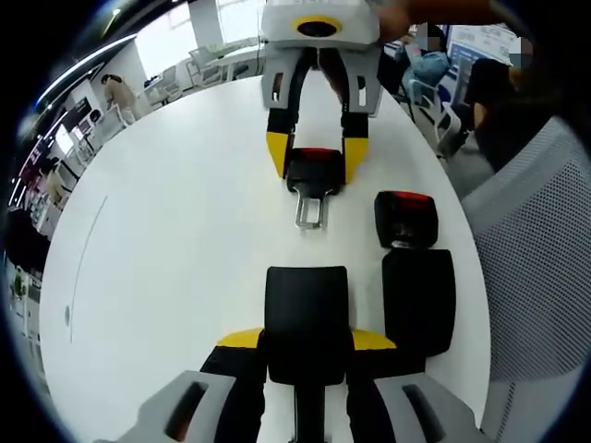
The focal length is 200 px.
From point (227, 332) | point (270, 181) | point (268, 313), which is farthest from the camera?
point (270, 181)

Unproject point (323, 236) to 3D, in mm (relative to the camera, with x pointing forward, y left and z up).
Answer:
(166, -18, -2)

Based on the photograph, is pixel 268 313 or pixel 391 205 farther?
pixel 391 205

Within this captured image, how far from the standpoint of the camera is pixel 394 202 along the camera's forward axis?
0.141m

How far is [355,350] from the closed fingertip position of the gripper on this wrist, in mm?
44

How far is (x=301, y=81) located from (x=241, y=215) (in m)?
0.144

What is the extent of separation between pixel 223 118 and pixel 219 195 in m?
0.194

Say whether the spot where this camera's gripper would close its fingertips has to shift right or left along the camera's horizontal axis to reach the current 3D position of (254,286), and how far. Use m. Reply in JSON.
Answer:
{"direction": "left", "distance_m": 0.043}

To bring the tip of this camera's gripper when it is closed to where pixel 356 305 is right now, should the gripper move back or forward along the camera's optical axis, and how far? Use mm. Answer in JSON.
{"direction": "forward", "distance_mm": 22}

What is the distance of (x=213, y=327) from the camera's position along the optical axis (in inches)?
5.29

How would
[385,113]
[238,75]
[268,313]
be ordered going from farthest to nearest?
[238,75] → [385,113] → [268,313]

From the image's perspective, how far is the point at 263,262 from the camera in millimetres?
158

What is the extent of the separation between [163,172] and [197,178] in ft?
0.273

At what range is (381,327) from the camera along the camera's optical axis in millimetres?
128

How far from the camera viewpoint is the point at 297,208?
176 millimetres

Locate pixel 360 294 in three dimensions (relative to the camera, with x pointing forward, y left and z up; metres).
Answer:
(0.141, -0.044, -0.047)

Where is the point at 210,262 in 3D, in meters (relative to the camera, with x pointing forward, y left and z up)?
(0.160, 0.084, -0.026)

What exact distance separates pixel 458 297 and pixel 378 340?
0.113 m

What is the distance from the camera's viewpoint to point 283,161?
181mm

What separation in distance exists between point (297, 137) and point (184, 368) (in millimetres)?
288

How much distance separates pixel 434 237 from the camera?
5.27 inches

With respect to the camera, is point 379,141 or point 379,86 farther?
point 379,141

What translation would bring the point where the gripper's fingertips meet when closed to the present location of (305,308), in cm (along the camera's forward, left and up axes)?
(-1.1, 0.2, 1.6)

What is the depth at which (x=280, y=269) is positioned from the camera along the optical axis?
0.119m

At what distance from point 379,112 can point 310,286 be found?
31.0 cm

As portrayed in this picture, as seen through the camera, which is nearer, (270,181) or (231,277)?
(231,277)

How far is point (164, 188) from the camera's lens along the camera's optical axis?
0.694ft
